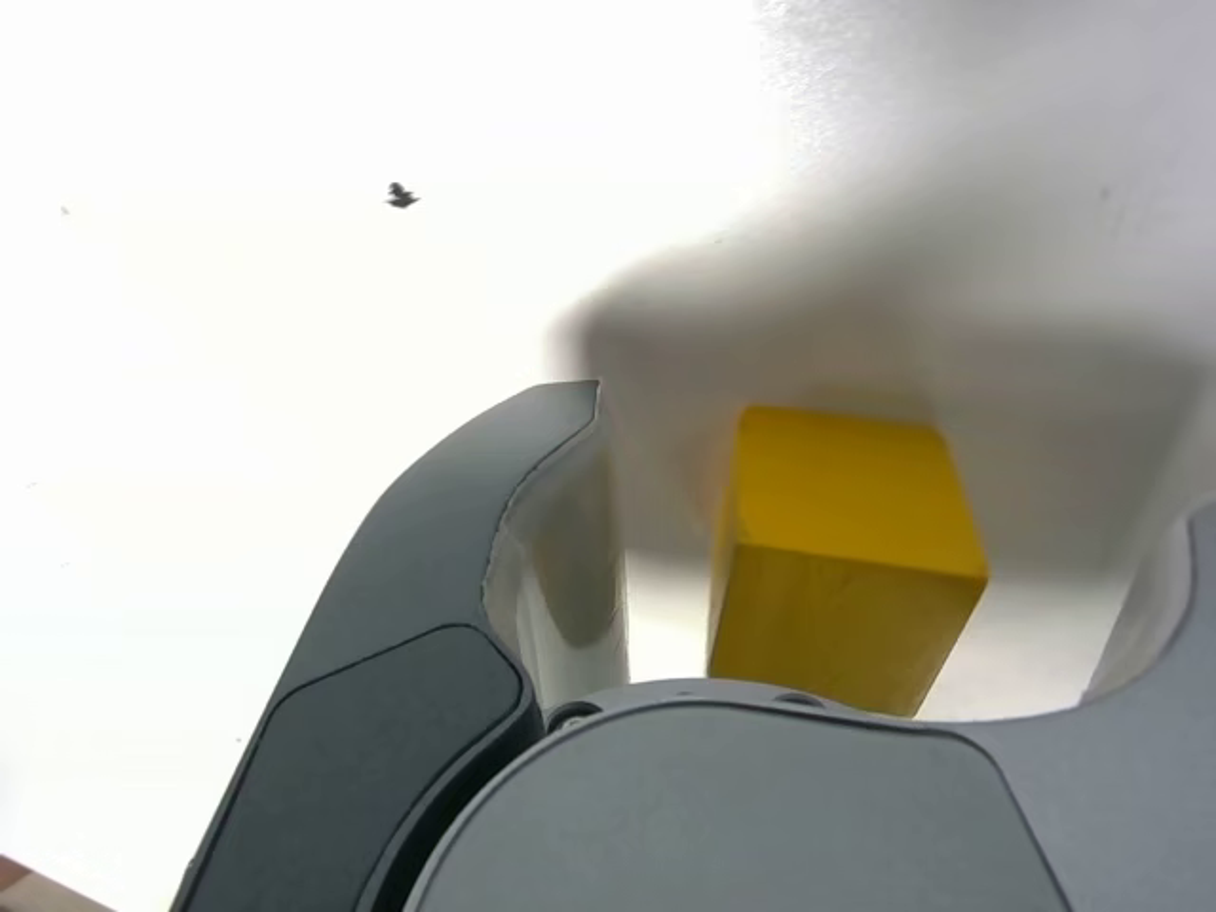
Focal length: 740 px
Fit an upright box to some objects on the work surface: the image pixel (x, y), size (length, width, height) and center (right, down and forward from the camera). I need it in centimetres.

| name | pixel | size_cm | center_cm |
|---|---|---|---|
| yellow wooden block | [850, 563] | [4.1, 3.3, 4.3] | [4.0, 1.7, 14.0] |

